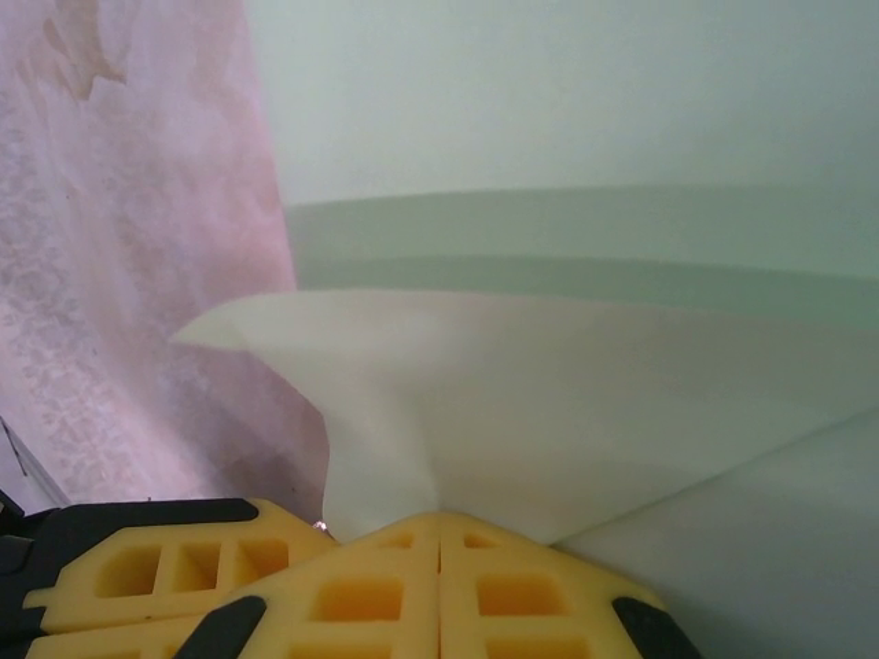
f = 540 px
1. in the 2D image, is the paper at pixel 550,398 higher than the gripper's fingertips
yes
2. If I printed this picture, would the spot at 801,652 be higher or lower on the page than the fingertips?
lower
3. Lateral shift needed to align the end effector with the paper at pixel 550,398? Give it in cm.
right by 1.3
